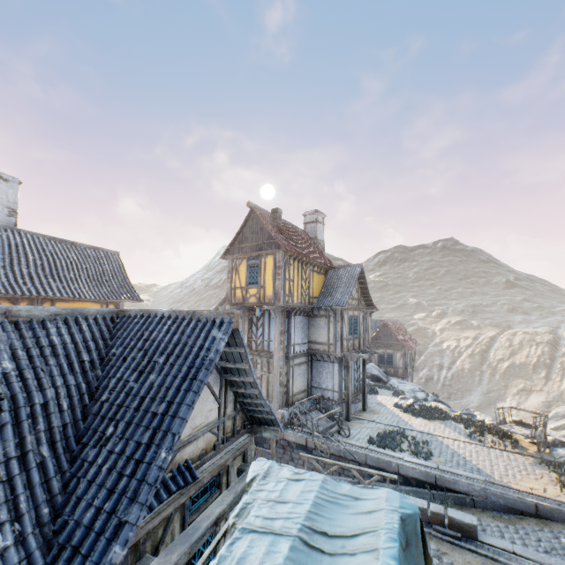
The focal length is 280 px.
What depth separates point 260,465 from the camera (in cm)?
618

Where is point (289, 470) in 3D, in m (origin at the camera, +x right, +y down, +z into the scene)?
(0.14, 4.00, 5.99)

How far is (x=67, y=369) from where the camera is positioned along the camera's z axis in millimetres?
4785

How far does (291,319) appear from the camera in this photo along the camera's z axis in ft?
56.6

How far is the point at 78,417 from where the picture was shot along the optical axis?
447 centimetres

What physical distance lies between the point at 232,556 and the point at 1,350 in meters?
4.48

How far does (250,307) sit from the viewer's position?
18.4 m

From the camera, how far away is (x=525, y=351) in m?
51.1

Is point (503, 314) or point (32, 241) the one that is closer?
point (32, 241)

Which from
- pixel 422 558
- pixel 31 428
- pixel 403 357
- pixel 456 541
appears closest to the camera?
pixel 31 428

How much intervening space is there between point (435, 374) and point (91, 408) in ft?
192

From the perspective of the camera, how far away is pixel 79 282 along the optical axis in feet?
44.7

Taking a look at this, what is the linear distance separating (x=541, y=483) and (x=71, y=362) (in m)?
16.7

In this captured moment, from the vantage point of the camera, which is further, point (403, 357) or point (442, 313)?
point (442, 313)

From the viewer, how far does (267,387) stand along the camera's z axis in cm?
1742

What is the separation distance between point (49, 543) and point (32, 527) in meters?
0.28

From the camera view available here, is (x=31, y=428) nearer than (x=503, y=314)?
Yes

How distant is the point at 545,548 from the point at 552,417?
40617 mm

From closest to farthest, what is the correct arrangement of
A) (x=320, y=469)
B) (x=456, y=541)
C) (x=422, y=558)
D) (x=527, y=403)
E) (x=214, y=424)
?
(x=422, y=558) → (x=214, y=424) → (x=456, y=541) → (x=320, y=469) → (x=527, y=403)

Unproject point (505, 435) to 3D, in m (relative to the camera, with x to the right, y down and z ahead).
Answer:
(12.11, 8.32, 15.35)

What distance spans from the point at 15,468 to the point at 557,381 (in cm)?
6140

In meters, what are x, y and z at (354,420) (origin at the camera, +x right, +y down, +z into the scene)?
(4.47, 8.59, 17.56)

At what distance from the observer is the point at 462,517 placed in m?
8.41
